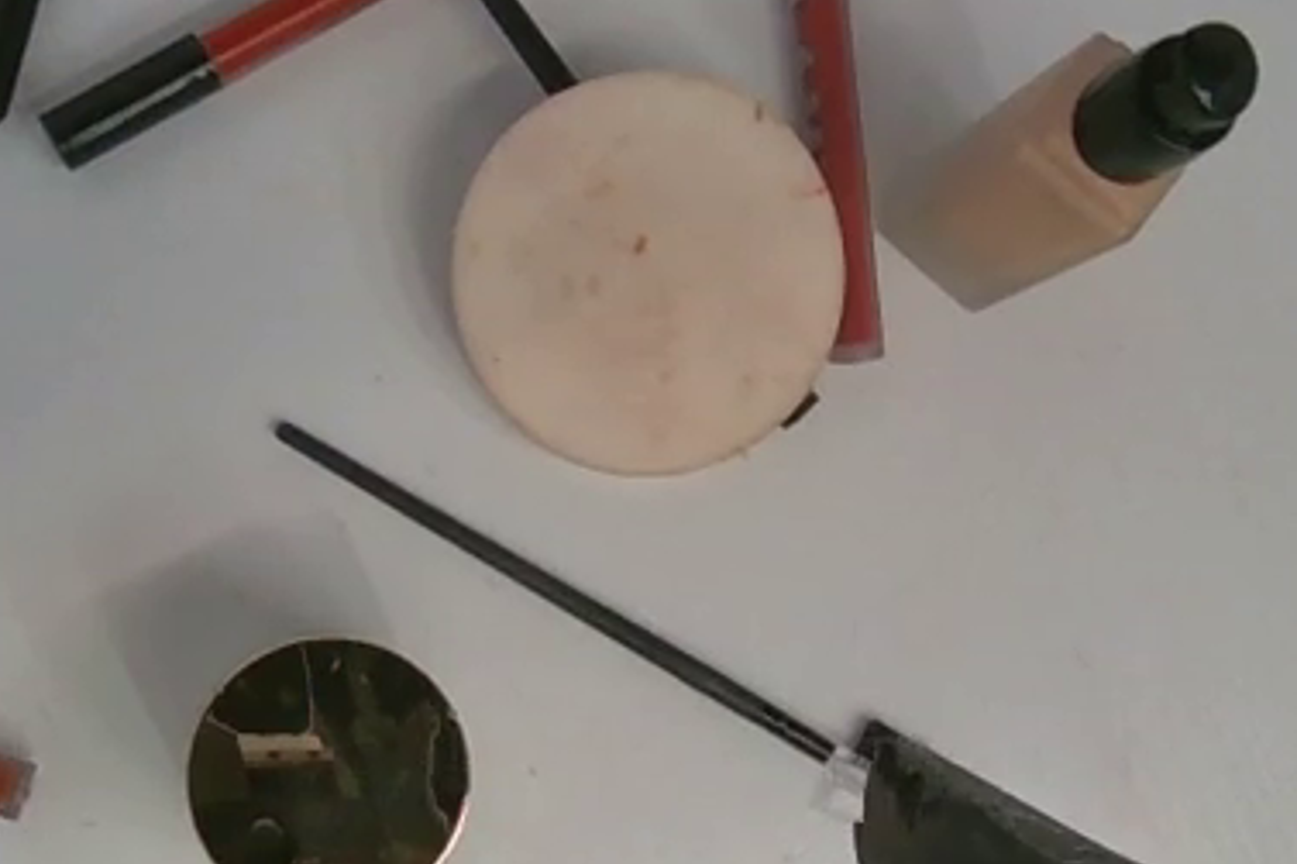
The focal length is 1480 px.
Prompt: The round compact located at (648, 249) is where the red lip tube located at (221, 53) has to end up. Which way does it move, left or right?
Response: right

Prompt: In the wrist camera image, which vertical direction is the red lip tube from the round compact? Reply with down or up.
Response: up

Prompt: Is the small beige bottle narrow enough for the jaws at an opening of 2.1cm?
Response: no

